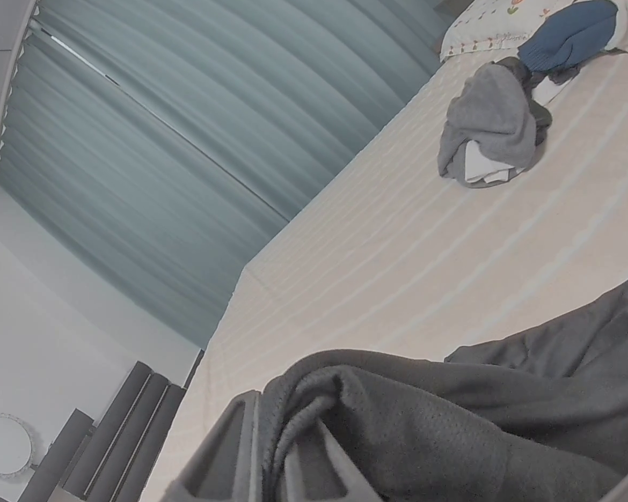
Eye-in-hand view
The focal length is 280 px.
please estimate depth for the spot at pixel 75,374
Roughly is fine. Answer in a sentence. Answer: The distance from the camera to the spot at pixel 75,374 is 6 ft.
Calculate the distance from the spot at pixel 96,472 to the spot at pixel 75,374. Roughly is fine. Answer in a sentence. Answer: The distance of the spot at pixel 96,472 from the spot at pixel 75,374 is about 3 ft.
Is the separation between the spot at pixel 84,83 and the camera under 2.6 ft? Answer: No
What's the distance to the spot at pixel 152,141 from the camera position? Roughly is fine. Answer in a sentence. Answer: From the viewpoint of this photo, the spot at pixel 152,141 is 5 ft away.
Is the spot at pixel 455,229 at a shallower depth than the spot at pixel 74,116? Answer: Yes
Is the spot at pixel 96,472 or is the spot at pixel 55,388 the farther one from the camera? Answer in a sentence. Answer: Out of the spot at pixel 96,472 and the spot at pixel 55,388, the one further from the camera is the spot at pixel 55,388.
